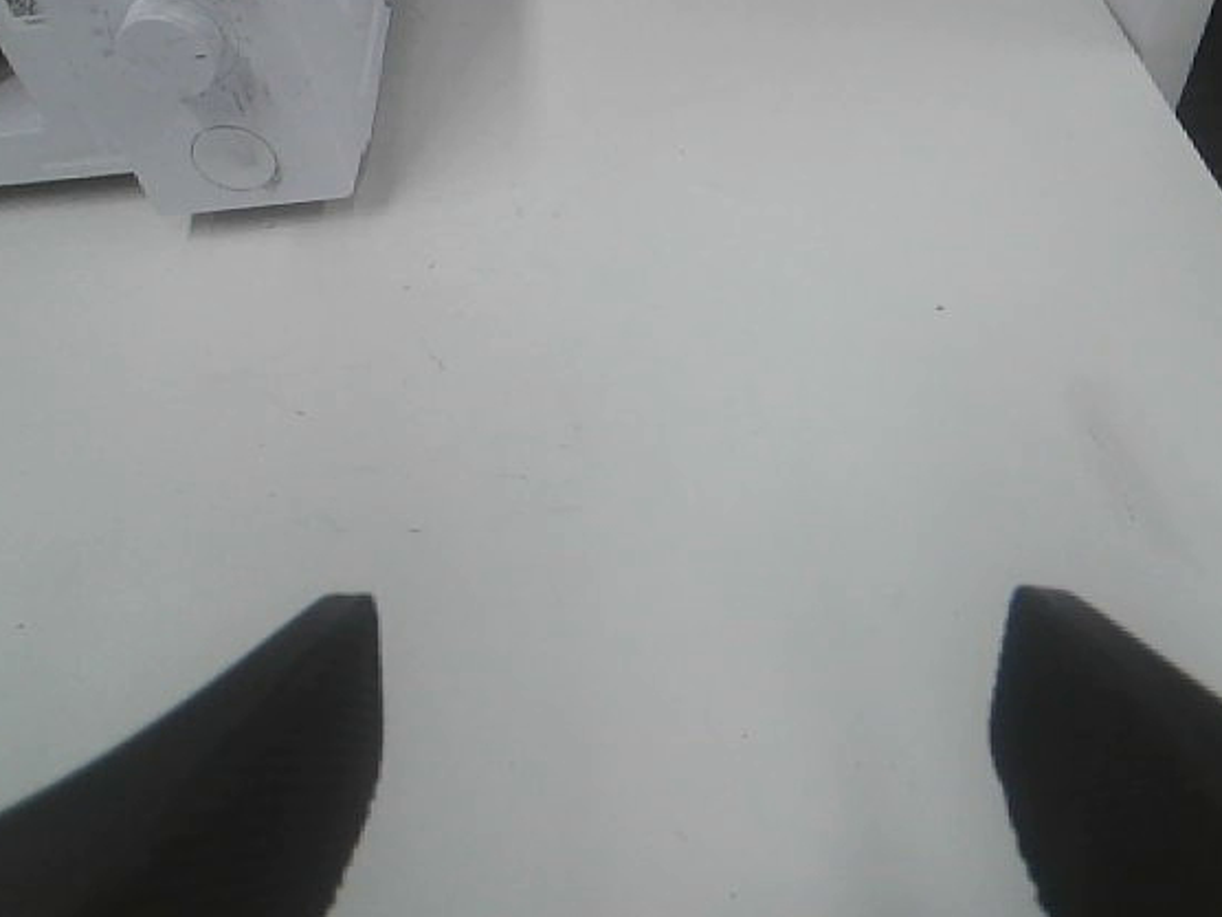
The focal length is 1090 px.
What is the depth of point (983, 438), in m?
0.44
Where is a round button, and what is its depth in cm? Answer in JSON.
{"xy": [231, 157], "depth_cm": 49.3}
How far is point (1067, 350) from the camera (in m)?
0.47
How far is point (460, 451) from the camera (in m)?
0.45
